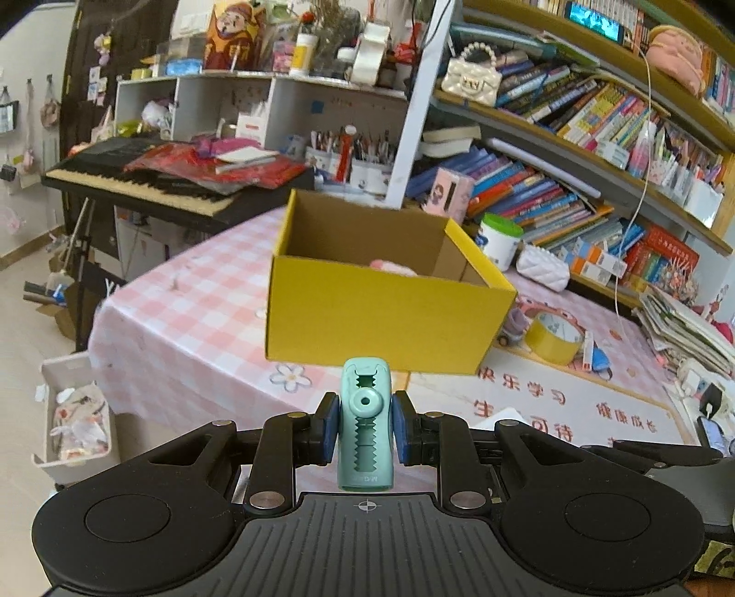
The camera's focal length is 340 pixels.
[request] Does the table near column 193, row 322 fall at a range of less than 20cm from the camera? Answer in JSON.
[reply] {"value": false}
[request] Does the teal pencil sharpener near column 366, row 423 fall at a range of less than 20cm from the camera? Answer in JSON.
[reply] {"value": true}
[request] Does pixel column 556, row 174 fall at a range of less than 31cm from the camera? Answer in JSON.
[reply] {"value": false}
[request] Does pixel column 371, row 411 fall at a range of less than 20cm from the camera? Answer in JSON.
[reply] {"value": true}
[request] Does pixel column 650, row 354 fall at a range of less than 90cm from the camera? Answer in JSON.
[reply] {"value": true}
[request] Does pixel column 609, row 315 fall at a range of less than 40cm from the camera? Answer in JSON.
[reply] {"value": false}
